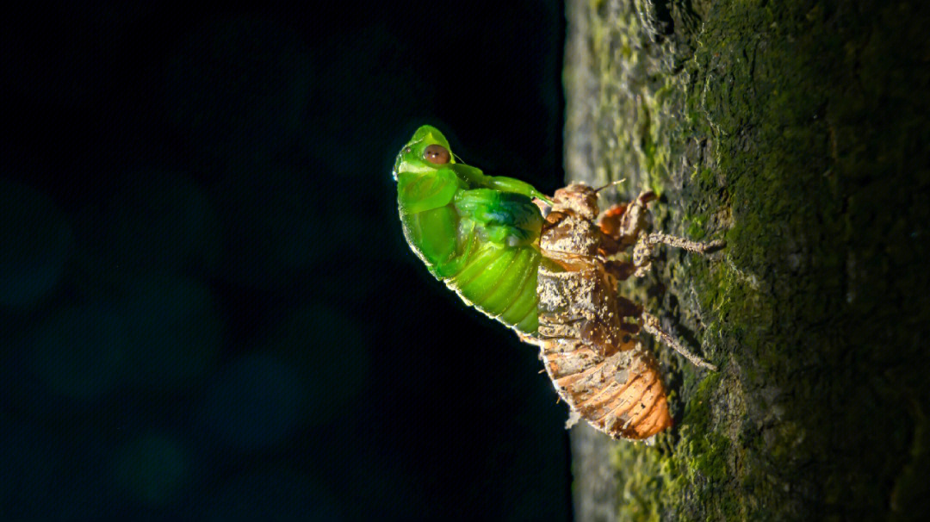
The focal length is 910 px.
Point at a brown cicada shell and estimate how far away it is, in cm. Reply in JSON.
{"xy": [602, 314], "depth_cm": 10.2}
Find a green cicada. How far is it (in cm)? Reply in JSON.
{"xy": [472, 228], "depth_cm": 10.9}
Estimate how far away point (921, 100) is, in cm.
6.5
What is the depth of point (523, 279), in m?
0.11
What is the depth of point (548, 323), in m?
0.11
